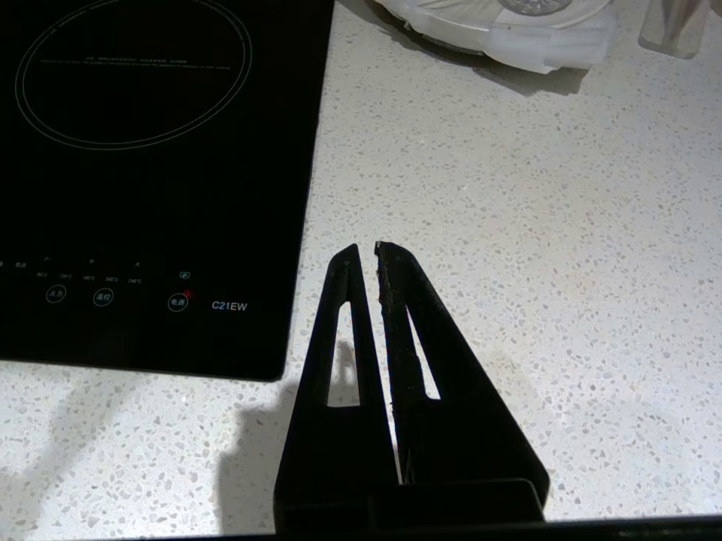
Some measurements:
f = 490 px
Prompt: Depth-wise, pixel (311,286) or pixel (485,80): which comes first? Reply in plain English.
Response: Pixel (311,286) sits closer.

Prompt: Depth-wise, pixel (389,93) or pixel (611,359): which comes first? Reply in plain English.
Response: Pixel (611,359) sits closer.

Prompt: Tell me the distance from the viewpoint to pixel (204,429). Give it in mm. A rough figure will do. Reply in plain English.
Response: It's about 257 mm away.

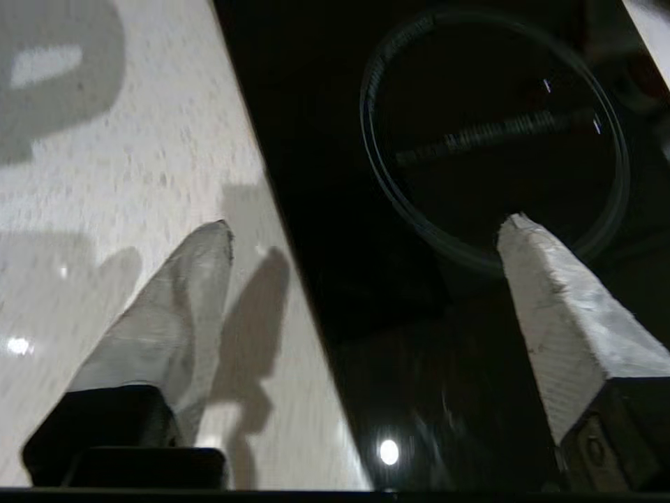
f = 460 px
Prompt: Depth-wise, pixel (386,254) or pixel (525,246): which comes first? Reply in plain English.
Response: Pixel (525,246) sits closer.

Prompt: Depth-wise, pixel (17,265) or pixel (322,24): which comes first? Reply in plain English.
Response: Pixel (17,265) sits closer.

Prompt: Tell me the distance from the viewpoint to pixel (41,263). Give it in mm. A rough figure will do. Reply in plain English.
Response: It's about 222 mm away.

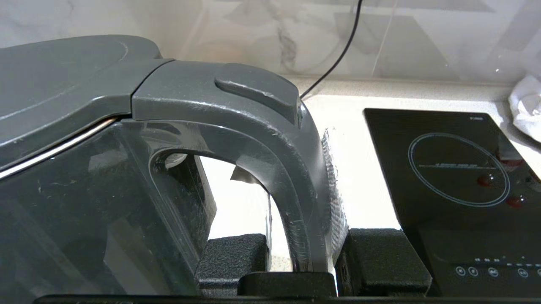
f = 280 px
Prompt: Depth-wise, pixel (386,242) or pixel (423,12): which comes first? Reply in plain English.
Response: Pixel (386,242) sits closer.

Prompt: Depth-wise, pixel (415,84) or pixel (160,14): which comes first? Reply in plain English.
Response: Pixel (160,14) sits closer.

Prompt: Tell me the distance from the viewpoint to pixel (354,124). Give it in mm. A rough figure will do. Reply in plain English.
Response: It's about 631 mm away.

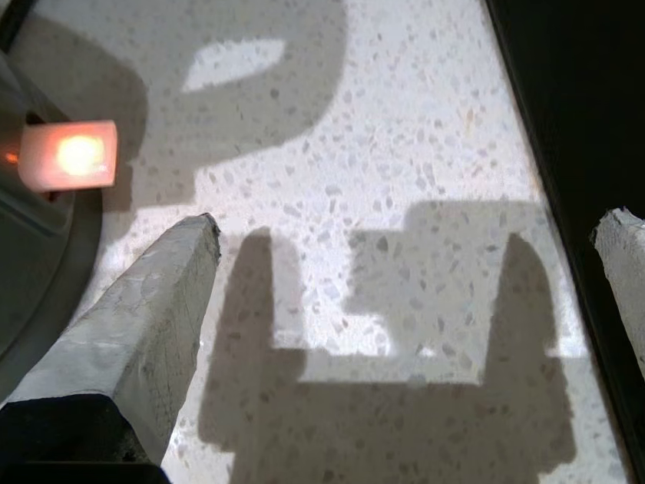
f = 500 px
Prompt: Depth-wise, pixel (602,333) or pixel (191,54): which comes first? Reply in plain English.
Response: Pixel (602,333) sits closer.

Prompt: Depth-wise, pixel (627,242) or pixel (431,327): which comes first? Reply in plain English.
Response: Pixel (627,242) sits closer.

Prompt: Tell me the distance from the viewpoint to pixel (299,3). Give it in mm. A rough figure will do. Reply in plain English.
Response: It's about 197 mm away.

